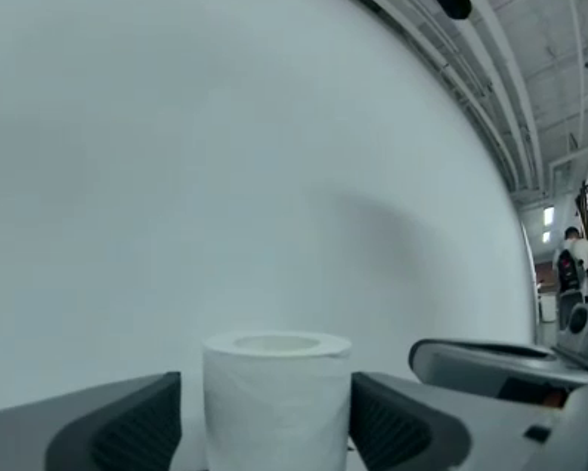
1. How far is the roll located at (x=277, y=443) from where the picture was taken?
That's 51 mm.
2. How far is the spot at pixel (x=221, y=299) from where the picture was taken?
That's 152 mm.
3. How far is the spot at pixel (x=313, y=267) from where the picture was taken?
That's 205 mm.
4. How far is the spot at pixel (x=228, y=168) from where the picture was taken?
That's 186 mm.
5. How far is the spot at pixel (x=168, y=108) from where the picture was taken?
That's 170 mm.
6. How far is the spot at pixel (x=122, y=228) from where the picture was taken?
That's 129 mm.
